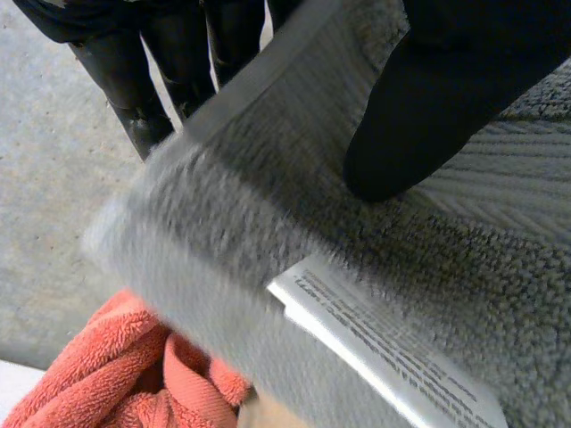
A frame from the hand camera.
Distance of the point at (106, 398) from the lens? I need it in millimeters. 175 mm.
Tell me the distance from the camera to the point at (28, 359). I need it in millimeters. 512 mm.
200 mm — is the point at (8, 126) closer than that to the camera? No.
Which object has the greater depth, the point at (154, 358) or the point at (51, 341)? The point at (51, 341).
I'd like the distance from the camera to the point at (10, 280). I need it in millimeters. 493 mm.
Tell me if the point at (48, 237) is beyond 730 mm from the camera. No.
